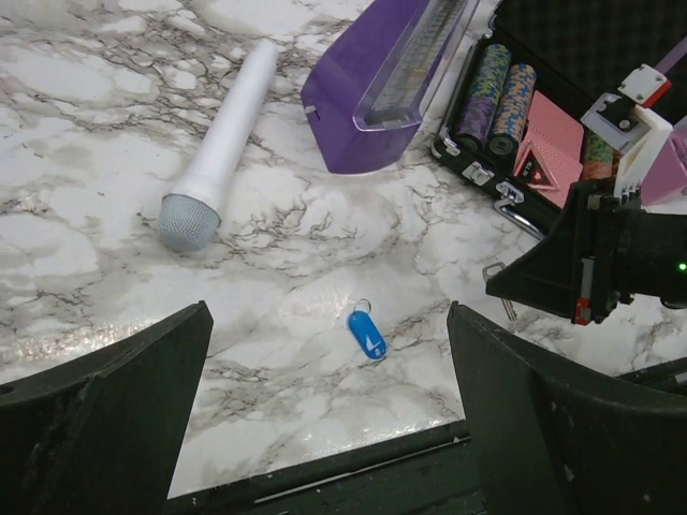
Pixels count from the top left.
From the tips of the fingers, how far forward along the approach axis is the blue tag? Tell me briefly. Approx. 4.5 inches.
I'm aiming for the blue tag: left or right from here? Tell me briefly. Right for the blue tag.
